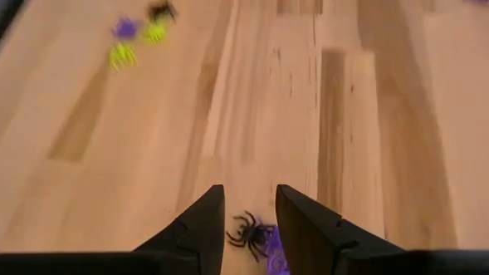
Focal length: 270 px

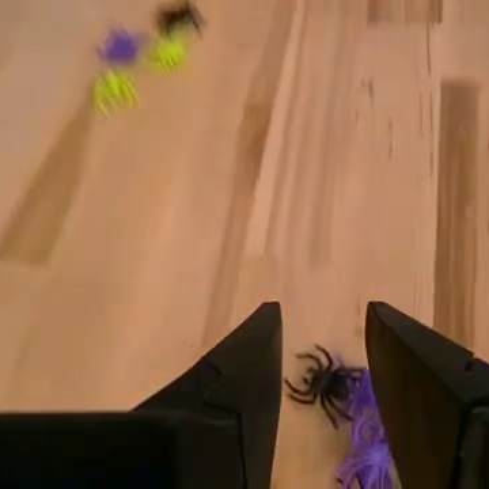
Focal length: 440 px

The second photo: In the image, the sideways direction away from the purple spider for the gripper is right.
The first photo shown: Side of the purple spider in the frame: left.
